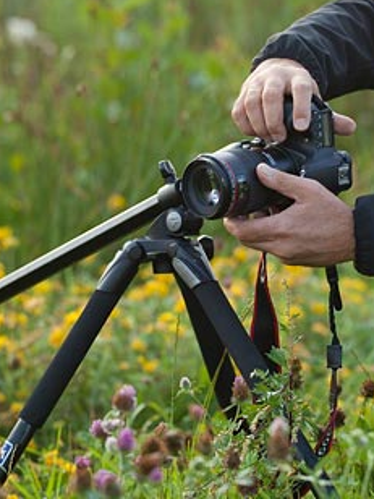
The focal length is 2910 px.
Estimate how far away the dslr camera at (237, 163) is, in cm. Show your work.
Opposite edges: (183, 205), (351, 158)
Actual size ≈ 27.2 cm
Apparent size = √((351 - 183)² + (205 - 158)²) = 174 px
Distance from the camera = focal length × actual size / apparent size = 2910 × 27.2 / 174 = 454.9 cm
